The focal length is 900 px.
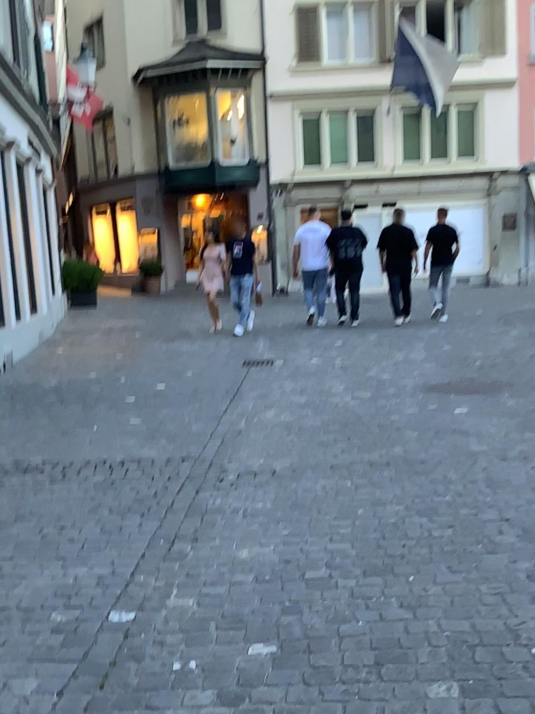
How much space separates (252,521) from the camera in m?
4.05

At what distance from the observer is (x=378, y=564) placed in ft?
11.2

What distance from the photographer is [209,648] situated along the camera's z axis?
2.78 m

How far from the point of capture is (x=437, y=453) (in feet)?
16.2

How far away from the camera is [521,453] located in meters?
4.83

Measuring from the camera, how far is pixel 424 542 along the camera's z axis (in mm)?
3600

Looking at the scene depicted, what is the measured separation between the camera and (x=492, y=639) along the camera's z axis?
8.78 feet

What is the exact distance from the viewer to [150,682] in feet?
8.47

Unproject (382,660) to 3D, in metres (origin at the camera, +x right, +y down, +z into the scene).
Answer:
(0.34, 0.89, 2.60)

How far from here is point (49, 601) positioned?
10.6ft
